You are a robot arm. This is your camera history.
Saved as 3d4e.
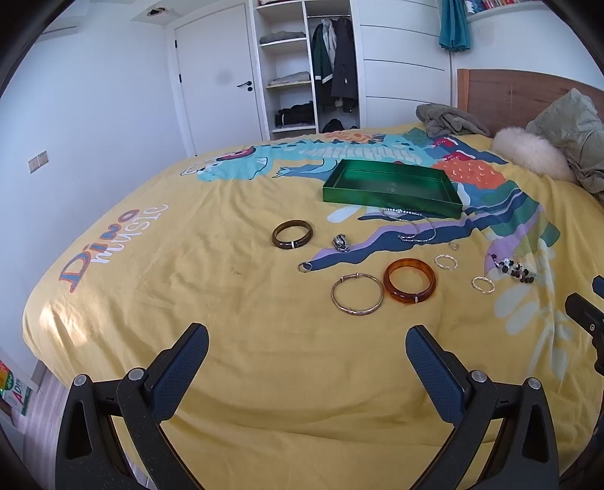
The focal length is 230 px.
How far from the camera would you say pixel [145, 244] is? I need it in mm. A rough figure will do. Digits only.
442
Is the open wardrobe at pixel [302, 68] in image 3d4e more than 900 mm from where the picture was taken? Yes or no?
yes
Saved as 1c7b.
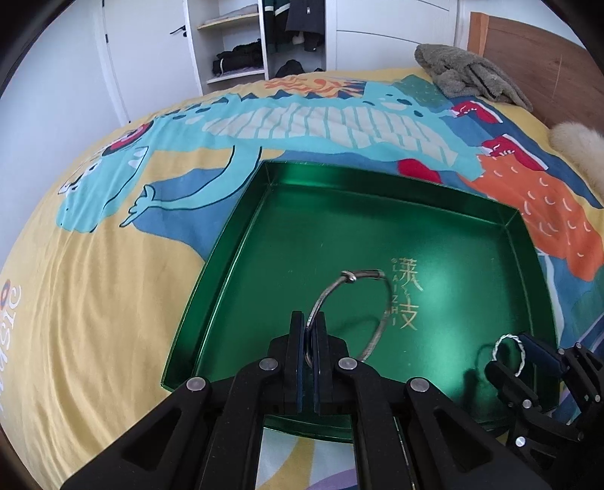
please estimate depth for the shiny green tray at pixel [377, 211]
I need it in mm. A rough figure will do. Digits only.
221
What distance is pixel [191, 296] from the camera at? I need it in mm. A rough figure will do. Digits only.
140
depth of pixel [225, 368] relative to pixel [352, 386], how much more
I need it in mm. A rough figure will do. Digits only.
70
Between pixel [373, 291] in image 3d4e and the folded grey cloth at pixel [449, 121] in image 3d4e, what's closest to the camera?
pixel [373, 291] in image 3d4e
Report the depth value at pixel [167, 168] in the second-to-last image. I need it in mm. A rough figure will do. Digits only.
1172
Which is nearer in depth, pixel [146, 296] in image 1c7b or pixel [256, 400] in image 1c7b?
pixel [256, 400] in image 1c7b
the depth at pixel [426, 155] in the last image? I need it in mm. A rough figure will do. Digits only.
269
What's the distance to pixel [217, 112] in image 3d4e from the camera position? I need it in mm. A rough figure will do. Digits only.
1973
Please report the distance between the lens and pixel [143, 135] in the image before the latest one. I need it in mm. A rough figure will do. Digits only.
1540
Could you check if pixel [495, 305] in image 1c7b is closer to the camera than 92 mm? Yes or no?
no
